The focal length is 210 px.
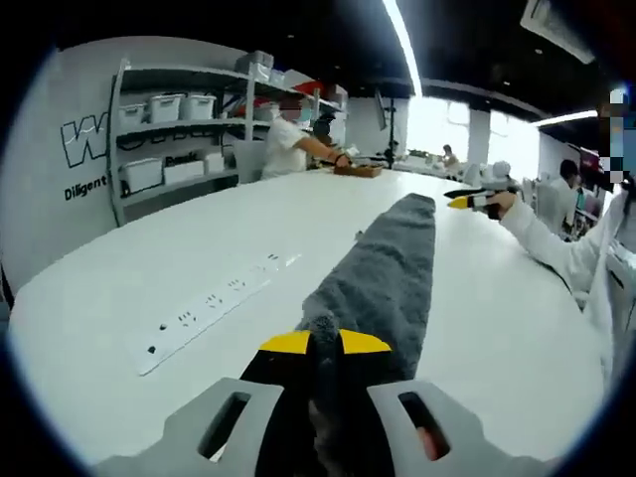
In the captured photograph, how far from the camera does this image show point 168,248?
0.231 metres

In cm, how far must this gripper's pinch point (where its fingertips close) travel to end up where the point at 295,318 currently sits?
6.1

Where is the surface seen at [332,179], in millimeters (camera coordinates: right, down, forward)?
(38, -223, 773)

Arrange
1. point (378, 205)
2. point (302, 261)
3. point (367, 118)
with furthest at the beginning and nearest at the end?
point (367, 118) > point (378, 205) > point (302, 261)

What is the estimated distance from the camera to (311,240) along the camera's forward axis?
0.312m

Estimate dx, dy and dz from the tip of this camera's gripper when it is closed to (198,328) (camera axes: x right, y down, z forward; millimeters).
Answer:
(-102, 25, 19)

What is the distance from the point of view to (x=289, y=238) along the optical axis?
1.017ft

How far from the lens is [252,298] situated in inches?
7.47

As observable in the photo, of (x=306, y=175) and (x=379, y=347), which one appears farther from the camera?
(x=306, y=175)

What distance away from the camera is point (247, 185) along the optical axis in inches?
21.81

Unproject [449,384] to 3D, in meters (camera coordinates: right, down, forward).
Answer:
(0.106, 0.120, 0.119)

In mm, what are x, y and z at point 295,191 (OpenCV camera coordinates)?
(-70, -126, 547)

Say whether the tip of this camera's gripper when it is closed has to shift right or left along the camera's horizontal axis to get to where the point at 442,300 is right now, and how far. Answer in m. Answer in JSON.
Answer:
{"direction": "right", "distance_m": 0.150}

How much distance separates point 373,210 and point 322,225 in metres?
0.180

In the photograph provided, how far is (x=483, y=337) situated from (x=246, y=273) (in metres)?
0.278

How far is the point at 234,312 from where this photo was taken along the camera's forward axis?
6.68 inches

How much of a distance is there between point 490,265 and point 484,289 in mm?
118

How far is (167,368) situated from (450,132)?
5667 millimetres

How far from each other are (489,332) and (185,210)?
1.724 ft

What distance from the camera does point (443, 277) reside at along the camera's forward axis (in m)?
0.266

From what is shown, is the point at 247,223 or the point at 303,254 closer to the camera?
the point at 303,254

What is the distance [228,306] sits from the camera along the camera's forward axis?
0.174m

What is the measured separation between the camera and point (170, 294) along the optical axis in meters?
0.166

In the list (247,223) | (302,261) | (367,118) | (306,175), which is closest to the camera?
(302,261)

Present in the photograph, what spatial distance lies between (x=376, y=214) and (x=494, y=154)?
537.1cm

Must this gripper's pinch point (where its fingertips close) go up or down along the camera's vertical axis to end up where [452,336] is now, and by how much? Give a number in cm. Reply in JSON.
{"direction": "down", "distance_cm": 4.9}

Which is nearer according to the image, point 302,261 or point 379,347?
point 379,347
